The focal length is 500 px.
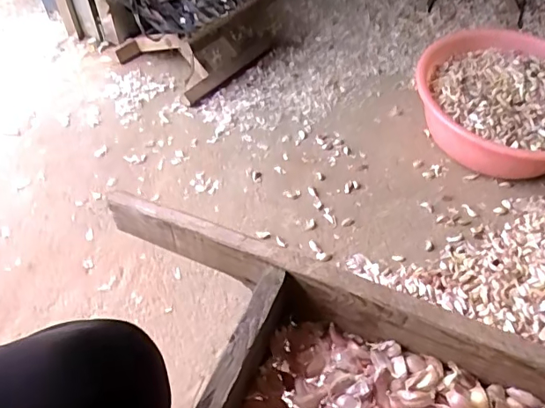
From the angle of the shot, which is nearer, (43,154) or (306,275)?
(306,275)

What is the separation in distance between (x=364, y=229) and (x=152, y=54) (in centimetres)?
61.0

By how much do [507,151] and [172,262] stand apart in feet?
1.995

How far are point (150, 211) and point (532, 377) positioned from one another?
316 millimetres

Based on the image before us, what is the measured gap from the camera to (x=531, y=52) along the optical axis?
1046mm

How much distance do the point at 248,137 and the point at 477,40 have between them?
1.737 feet

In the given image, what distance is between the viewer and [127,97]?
3.481ft

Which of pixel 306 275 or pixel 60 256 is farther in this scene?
pixel 60 256

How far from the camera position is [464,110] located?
91.3cm

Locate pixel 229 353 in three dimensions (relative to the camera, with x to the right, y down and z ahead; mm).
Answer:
(-30, 103, 346)

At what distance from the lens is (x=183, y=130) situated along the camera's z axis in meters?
1.008

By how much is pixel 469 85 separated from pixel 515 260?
0.350m

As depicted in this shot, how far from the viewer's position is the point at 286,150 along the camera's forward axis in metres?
0.978

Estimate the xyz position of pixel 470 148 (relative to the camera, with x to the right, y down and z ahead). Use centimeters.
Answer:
(37.1, -10.5, 93.1)

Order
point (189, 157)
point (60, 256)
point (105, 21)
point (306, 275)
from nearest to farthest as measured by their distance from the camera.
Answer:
point (306, 275) < point (60, 256) < point (189, 157) < point (105, 21)

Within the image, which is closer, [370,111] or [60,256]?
[60,256]

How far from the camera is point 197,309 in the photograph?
79.9cm

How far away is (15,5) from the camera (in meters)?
1.316

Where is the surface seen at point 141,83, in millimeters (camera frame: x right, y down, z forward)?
(-267, -246, 1038)

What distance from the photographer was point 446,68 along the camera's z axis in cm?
98.8

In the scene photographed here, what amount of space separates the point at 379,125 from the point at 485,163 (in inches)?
9.38

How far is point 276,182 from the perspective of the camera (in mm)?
927

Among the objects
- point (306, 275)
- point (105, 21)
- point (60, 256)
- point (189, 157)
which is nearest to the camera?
point (306, 275)
